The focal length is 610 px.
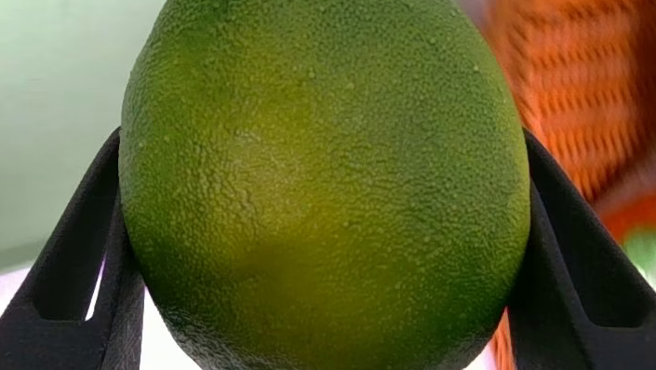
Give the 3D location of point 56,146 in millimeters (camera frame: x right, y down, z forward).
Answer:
(-119, -17, 253)

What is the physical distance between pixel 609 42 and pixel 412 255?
305 millimetres

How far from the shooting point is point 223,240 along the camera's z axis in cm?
8.3

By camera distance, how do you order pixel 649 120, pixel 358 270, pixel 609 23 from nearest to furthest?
1. pixel 358 270
2. pixel 609 23
3. pixel 649 120

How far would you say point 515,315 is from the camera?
10.3 cm

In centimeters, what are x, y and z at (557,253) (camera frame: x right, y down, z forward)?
(3.4, 1.0, 9.4)

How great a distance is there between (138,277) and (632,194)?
301 millimetres

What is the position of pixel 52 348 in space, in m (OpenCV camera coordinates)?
(-0.035, 0.021, 0.074)

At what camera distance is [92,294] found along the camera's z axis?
8.5 cm

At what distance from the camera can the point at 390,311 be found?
85mm

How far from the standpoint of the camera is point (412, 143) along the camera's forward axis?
8.3 cm

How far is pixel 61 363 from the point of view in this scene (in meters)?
0.072

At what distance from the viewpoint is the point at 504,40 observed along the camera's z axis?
0.233 meters

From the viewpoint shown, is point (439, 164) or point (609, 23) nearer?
point (439, 164)

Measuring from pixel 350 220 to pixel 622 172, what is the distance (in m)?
0.318

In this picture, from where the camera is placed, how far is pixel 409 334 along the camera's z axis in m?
0.087

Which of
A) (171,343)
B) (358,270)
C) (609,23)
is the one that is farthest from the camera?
(609,23)

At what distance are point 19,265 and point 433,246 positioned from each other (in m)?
0.230

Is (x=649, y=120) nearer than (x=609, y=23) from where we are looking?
No

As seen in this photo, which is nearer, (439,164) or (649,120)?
(439,164)

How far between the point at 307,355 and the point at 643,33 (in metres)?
0.327

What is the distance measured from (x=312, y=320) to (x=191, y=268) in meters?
0.019

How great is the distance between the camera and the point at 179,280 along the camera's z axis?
0.089 meters
